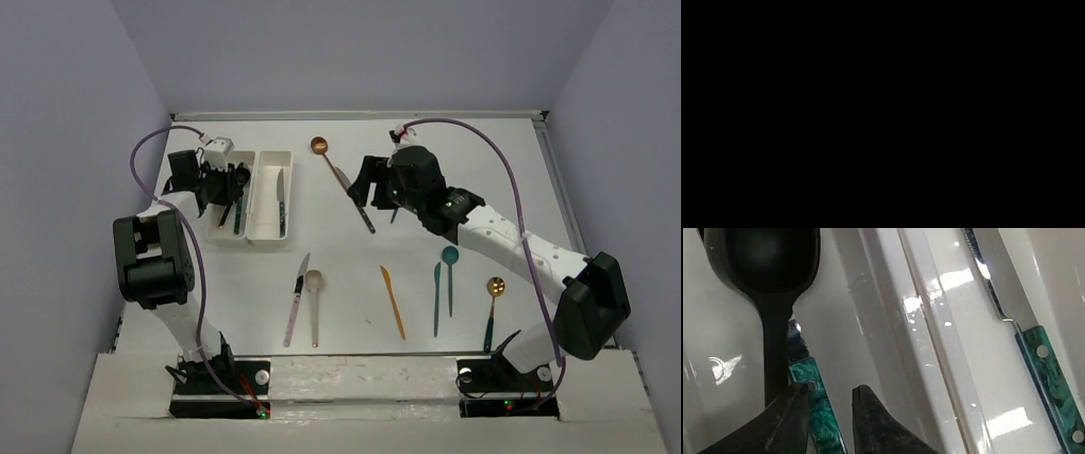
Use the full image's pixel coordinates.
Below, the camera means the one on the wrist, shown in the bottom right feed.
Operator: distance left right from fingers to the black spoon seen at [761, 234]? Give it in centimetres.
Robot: 2.5 left
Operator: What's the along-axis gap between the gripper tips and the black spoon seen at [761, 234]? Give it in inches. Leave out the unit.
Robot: 1.8
